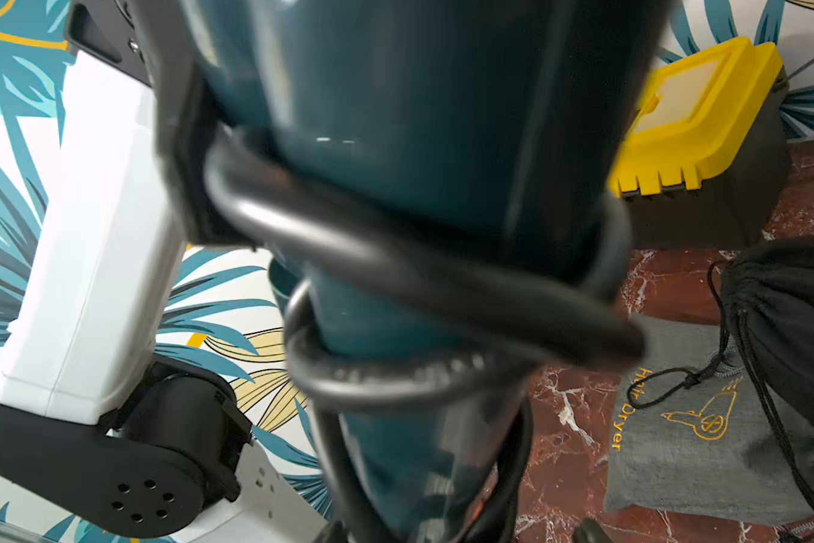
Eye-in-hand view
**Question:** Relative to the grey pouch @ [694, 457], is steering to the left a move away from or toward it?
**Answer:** away from

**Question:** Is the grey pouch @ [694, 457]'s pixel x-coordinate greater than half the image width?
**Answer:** yes

